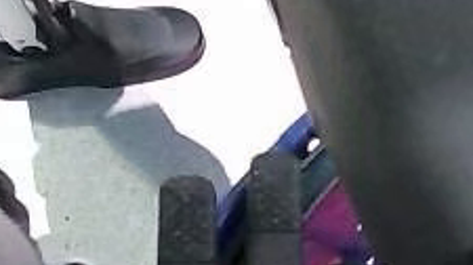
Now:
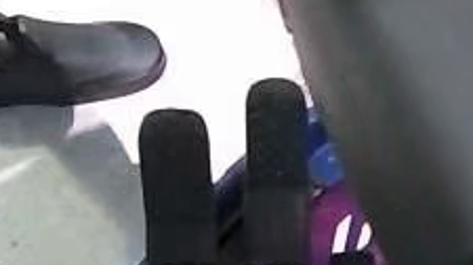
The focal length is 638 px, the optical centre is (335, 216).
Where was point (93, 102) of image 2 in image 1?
[140, 83]
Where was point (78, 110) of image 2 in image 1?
[127, 90]
